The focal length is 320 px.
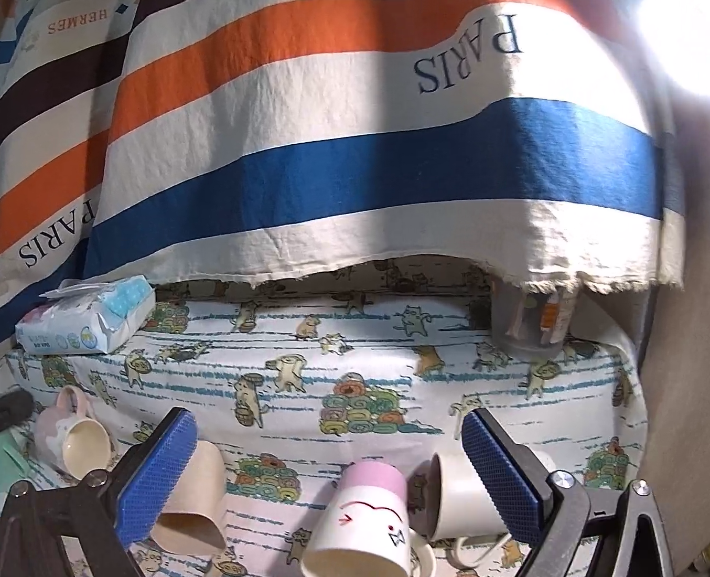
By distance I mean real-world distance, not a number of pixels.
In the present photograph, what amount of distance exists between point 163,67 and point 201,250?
202 millimetres

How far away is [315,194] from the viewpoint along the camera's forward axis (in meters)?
0.254

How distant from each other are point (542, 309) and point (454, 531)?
19.2 cm

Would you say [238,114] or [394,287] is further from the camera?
[394,287]

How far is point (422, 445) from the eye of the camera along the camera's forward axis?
271mm

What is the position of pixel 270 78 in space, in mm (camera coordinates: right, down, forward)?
(-64, -174, 216)

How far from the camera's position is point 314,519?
0.250 meters

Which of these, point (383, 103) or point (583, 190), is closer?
point (583, 190)

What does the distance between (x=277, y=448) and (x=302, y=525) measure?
8.3 cm

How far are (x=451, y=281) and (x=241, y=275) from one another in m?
0.250

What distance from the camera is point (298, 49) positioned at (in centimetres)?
20.9

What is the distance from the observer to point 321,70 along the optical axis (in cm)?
21.9

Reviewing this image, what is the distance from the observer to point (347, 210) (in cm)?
26.6

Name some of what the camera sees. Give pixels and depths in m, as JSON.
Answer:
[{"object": "cat-print sheet", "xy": [383, 341], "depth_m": 0.297}, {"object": "white cup", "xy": [461, 498], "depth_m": 0.201}, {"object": "pink-topped cup", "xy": [364, 532], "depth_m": 0.167}]

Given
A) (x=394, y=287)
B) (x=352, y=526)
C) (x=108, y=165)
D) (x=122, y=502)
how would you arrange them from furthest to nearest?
(x=394, y=287) > (x=108, y=165) > (x=352, y=526) > (x=122, y=502)

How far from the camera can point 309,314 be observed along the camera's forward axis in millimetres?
347

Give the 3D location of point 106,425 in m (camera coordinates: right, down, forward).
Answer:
(-0.314, 0.169, 0.291)

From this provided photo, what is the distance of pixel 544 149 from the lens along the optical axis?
0.154 m
